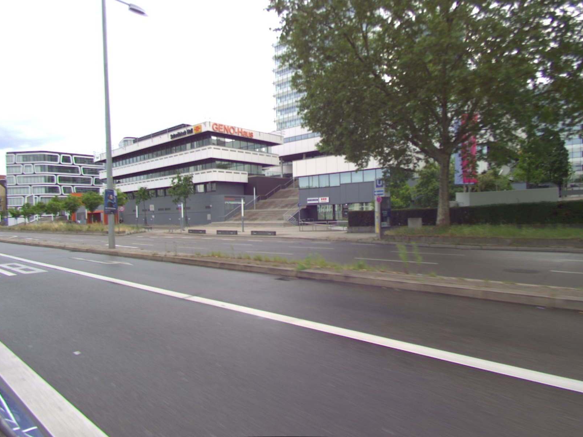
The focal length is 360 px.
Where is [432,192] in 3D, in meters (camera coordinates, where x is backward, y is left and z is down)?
(-32.53, -12.53, -2.30)

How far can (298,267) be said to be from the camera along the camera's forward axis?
30.7 feet

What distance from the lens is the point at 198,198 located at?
6849 centimetres

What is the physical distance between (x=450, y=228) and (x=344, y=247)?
6009mm

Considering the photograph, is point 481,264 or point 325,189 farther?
point 325,189

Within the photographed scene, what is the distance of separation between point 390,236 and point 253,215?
4037cm

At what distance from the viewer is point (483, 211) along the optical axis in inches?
939

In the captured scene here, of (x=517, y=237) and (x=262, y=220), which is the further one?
(x=262, y=220)

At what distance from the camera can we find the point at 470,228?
20924mm

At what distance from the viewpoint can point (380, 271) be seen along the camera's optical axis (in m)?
9.02

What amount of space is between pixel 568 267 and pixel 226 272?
9.97 meters

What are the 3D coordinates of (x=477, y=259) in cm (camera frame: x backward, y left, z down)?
(-1314, -668, 143)

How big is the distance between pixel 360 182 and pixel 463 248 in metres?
31.0

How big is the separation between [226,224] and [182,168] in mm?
21831

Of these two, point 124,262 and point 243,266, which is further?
point 124,262

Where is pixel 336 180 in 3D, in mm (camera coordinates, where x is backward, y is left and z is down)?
(-50232, -6130, -5179)

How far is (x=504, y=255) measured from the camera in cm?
1451

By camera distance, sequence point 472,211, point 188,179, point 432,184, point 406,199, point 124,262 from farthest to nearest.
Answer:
1. point 188,179
2. point 406,199
3. point 432,184
4. point 472,211
5. point 124,262

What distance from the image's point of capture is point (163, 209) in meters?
76.9

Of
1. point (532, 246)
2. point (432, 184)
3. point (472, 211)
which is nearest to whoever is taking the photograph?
point (532, 246)

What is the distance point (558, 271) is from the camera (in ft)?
31.9

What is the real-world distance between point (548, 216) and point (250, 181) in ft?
172

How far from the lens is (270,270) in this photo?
9.67 m
